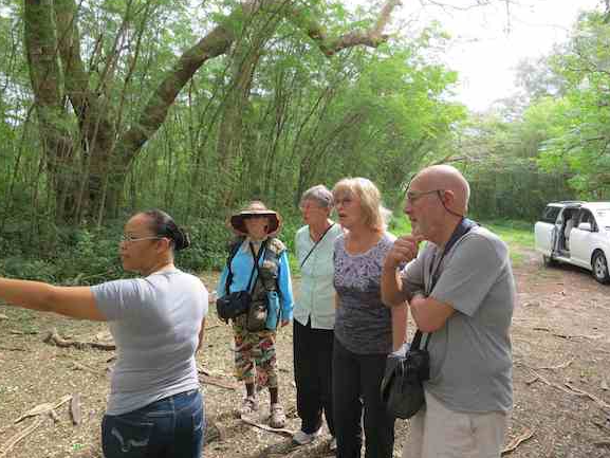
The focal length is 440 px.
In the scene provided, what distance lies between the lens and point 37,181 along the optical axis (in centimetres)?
619

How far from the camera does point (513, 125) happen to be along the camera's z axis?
70.5 feet

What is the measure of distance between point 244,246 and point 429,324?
62.4 inches

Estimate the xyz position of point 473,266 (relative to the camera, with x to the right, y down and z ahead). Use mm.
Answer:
(492, 109, 1301)

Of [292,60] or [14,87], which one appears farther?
[292,60]

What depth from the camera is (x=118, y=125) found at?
6.57 meters

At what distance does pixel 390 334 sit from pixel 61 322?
4.17 metres

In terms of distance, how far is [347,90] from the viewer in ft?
29.8

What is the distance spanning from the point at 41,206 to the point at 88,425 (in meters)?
5.04

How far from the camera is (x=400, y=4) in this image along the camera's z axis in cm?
862

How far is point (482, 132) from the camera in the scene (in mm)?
21993

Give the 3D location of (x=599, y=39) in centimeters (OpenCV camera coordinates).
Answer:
(597, -383, 907)

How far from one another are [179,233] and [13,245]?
623 cm

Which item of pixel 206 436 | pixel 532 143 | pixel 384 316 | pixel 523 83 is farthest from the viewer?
pixel 523 83

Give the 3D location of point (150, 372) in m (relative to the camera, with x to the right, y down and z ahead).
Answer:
(-0.48, 0.45, 1.36)

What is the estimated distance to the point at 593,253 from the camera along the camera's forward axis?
7.78m

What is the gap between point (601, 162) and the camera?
10609 mm

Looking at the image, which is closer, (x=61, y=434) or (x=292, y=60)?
(x=61, y=434)

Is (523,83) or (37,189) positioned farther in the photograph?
(523,83)

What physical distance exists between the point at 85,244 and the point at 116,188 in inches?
56.5

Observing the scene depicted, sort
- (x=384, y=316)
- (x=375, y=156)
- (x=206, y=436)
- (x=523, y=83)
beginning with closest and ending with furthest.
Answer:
(x=384, y=316)
(x=206, y=436)
(x=375, y=156)
(x=523, y=83)

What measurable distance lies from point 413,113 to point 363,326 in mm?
9411

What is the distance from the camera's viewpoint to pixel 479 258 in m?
1.30
